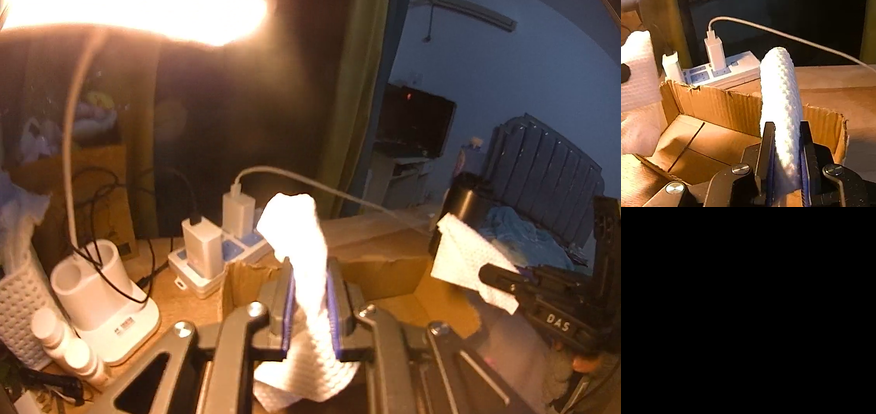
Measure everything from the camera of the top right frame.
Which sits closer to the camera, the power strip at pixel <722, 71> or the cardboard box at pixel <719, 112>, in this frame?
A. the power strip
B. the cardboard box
B
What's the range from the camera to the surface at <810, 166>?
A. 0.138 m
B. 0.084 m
B
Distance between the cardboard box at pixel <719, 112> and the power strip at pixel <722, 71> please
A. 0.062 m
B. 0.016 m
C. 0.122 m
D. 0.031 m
C
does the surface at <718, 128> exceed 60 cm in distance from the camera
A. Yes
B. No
B
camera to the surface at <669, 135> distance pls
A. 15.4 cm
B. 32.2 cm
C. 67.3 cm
B
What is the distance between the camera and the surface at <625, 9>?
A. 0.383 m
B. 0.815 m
A
